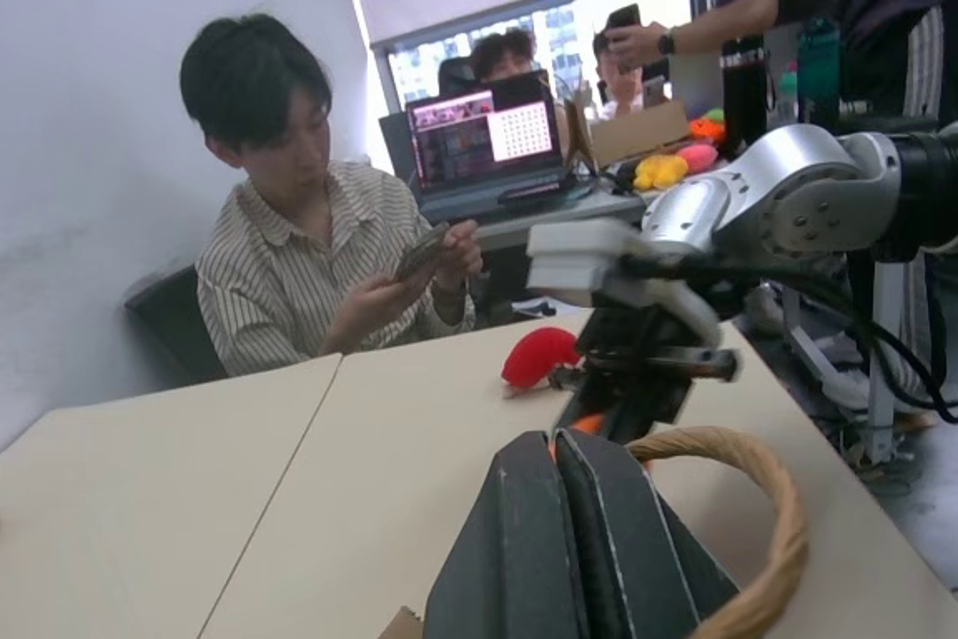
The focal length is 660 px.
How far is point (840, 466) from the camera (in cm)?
39.1
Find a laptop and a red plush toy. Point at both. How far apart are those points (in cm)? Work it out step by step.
Laptop: at (486, 140), depth ≈ 138.9 cm
Red plush toy: at (549, 348), depth ≈ 57.1 cm
Gap in the image plane ≈ 51.5 cm
Depth gap = 138.9 − 57.1 = 81.8 cm
Total distance = √(gap in the image plane² + depth gap²) = √(51.5² + 81.8²) = 96.7 cm
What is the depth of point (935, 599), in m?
0.30
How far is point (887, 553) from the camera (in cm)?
33.3
